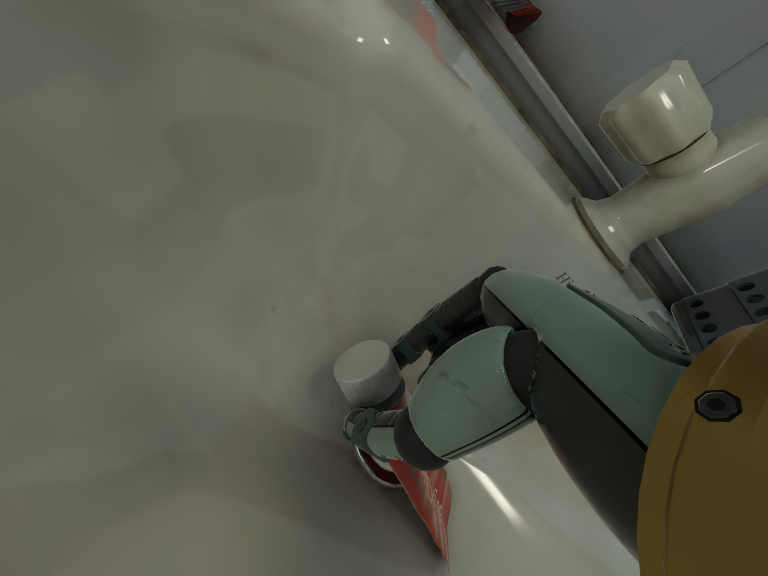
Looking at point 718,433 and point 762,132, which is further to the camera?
point 762,132

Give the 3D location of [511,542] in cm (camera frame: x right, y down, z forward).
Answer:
(8.2, 16.4, 20.4)

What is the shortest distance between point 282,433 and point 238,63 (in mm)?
152

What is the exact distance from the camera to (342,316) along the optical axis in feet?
0.639

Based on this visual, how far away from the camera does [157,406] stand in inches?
4.35

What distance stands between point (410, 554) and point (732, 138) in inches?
10.43

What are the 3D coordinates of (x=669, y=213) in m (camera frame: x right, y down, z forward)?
(0.150, -0.039, 0.167)

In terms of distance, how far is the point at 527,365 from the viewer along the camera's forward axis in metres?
0.070

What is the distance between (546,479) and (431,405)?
0.193 m

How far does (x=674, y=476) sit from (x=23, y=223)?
0.130m

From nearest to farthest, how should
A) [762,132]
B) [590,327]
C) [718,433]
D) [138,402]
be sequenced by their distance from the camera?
[718,433], [590,327], [138,402], [762,132]

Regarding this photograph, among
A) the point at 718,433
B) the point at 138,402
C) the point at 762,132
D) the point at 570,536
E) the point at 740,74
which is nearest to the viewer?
the point at 718,433

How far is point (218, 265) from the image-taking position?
0.132m

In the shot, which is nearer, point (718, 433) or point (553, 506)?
point (718, 433)

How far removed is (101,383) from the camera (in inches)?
3.76

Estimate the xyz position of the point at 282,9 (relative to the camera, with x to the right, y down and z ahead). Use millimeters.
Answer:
(-29, -81, 92)

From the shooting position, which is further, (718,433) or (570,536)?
(570,536)

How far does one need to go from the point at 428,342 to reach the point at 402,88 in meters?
0.106

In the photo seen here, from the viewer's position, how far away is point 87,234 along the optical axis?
8.9cm

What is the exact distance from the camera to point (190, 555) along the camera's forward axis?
104mm

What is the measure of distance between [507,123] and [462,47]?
6.5 cm

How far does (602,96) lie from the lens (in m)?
0.293

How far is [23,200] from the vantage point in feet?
0.242
